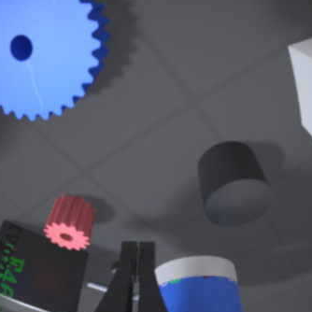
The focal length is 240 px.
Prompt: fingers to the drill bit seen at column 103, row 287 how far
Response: 4.1 inches

